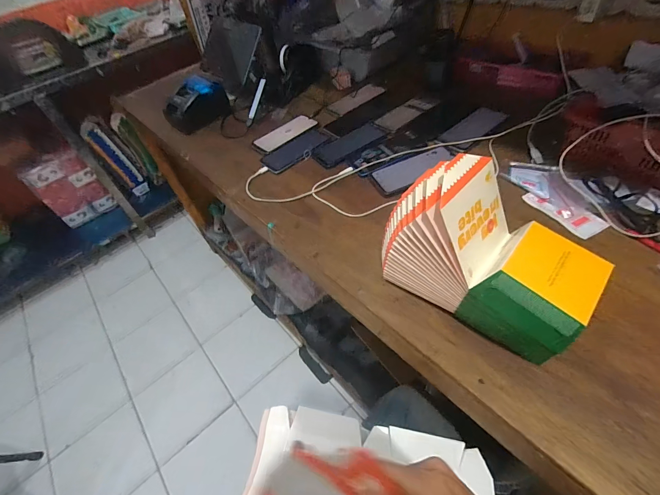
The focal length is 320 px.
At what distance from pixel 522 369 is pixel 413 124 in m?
0.56

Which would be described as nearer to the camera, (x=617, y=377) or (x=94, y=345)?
(x=617, y=377)

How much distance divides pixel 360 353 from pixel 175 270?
3.786 ft

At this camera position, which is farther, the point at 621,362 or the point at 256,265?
the point at 256,265

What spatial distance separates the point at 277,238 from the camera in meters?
0.60

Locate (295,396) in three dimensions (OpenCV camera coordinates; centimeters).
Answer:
(-12.8, 55.0, 118.2)

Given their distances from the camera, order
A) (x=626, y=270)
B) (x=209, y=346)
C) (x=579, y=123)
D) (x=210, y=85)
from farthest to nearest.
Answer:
(x=209, y=346) > (x=210, y=85) > (x=579, y=123) > (x=626, y=270)

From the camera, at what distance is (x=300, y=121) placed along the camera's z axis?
2.709ft

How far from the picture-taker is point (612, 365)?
0.37 metres

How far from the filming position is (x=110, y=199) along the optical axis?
1.83 meters

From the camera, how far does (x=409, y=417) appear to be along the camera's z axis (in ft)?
1.70

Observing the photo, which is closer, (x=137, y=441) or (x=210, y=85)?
(x=210, y=85)

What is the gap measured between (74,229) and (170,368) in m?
1.12

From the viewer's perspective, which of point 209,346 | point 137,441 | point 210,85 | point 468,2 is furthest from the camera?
point 209,346

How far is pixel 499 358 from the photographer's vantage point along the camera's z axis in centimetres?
38.4

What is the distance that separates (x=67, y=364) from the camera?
4.498ft

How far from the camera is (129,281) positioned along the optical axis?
168.7 cm

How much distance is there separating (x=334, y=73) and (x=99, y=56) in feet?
4.07

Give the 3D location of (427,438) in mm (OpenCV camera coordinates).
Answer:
(144, 283, 473)

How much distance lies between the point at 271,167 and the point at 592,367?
24.93 inches

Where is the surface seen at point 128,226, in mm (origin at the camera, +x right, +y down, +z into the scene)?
(-1185, -126, 1880)

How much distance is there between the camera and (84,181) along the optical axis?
5.687 feet

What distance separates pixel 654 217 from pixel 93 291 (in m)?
2.07
